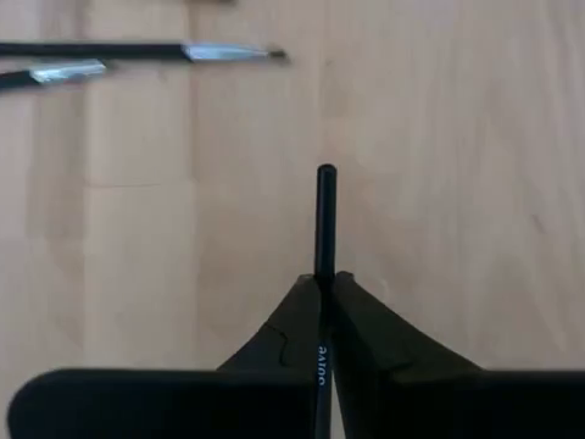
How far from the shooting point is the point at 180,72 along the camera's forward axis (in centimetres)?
15.2

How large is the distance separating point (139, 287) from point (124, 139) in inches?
2.31

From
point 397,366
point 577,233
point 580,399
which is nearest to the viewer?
point 580,399

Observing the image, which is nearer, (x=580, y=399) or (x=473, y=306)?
(x=580, y=399)

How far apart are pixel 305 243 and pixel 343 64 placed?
2.65 inches

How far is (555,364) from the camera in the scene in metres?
0.128

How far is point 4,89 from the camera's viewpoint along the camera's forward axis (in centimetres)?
16.2

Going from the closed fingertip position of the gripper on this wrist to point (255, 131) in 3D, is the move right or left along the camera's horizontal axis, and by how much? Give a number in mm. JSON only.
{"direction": "left", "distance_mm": 21}

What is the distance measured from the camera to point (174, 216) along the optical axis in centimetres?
14.8

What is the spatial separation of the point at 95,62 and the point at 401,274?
147 mm

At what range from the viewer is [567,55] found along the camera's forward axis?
134mm

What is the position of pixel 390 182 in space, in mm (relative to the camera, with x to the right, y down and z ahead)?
(34, -13, 139)

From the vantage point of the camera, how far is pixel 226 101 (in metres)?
0.149

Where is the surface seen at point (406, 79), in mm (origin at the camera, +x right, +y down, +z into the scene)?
(41, -50, 141)

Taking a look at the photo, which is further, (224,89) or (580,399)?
(224,89)

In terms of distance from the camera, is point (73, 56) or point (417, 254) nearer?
point (417, 254)

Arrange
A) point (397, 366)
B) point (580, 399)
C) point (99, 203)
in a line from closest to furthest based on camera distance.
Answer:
point (580, 399) → point (397, 366) → point (99, 203)

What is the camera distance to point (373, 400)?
0.209 ft

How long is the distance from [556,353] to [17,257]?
8.00 inches

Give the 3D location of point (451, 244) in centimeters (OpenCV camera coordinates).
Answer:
(5.4, 0.9, 13.5)

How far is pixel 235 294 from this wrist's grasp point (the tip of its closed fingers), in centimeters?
4.5

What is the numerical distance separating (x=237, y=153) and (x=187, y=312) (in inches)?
2.48

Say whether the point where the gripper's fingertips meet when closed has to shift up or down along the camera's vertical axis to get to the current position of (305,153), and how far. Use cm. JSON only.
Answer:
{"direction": "up", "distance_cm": 4.3}

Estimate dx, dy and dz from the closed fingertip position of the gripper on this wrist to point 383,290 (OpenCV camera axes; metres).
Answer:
(0.025, 0.006, 0.027)

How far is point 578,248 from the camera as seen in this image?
0.129 meters

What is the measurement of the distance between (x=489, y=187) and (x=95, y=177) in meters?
0.147

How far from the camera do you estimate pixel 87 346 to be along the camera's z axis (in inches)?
5.89
